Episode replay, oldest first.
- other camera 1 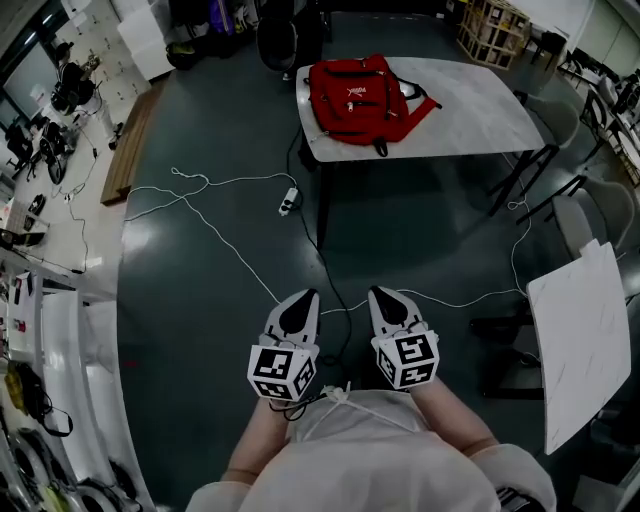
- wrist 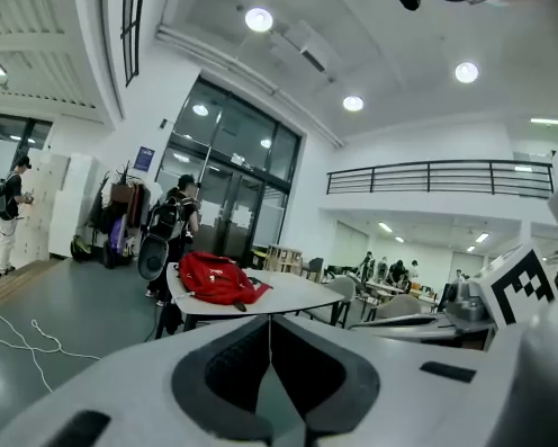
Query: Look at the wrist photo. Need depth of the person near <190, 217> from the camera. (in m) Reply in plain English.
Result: Approximately 1.62 m.
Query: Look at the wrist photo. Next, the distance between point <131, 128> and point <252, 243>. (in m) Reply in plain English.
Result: Looks like 3.61 m.
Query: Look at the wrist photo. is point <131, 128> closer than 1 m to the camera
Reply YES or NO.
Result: NO.
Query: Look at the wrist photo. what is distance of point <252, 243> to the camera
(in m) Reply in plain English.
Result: Roughly 4.27 m.
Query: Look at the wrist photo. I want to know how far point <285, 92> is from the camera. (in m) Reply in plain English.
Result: Maybe 3.73 m.
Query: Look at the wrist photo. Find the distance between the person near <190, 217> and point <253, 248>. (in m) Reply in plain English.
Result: Close to 2.78 m.
